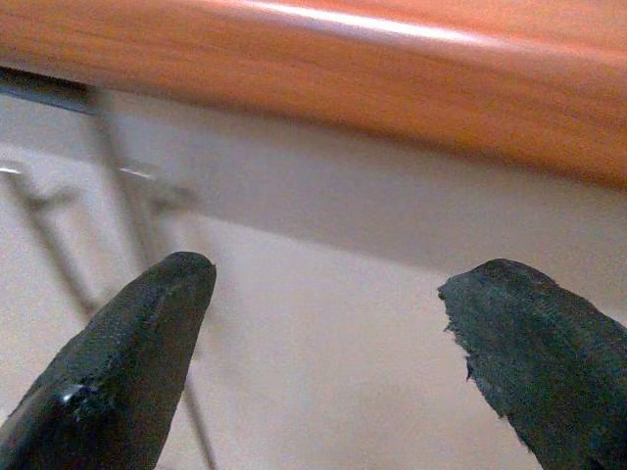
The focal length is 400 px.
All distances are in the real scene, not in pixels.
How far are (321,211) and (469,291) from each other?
0.270 ft

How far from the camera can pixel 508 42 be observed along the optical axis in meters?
0.093

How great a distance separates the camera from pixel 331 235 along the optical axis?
17.3cm

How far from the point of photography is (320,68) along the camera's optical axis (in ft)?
0.349

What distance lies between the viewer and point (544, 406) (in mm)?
70

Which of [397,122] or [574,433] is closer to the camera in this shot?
[574,433]

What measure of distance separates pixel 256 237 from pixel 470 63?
12.2 cm

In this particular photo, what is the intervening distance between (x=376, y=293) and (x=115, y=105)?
5.47 inches

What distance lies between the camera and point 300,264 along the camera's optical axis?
0.633 feet

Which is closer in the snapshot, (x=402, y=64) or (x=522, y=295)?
(x=522, y=295)

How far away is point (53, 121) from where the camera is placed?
167 mm

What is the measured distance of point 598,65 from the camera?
91 mm

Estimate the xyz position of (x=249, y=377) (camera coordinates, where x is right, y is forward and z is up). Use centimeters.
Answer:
(-4.8, 29.2, -10.8)

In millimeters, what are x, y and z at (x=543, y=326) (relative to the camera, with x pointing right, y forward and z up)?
(41, 70, -17)

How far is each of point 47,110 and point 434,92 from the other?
0.155 metres

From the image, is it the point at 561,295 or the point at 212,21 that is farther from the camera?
the point at 212,21

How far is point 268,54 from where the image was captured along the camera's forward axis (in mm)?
109

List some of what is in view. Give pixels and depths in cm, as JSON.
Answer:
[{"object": "door handles", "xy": [117, 186], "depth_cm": 18.6}]
